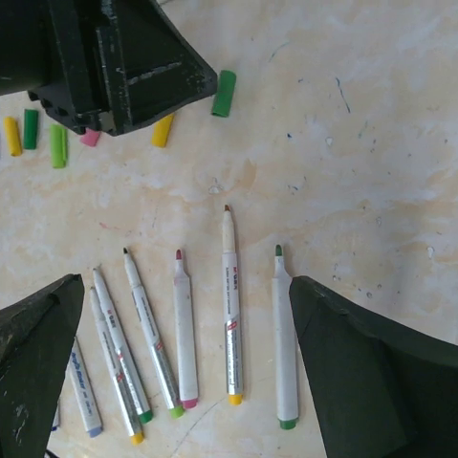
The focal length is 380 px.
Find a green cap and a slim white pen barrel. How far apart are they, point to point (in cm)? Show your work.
Green cap: pixel (222, 103), depth ~ 26.1 cm
Slim white pen barrel: pixel (286, 342), depth ~ 23.1 cm
Gap in the image plane ~ 16.2 cm
Depth gap = 26.1 - 23.1 = 3.0 cm
Distance = sqrt(gap in the image plane**2 + depth gap**2) = sqrt(16.2**2 + 3.0**2) = 16.5 cm
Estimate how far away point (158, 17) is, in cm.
18.2
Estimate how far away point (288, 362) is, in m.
0.230
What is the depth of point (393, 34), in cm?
21.1
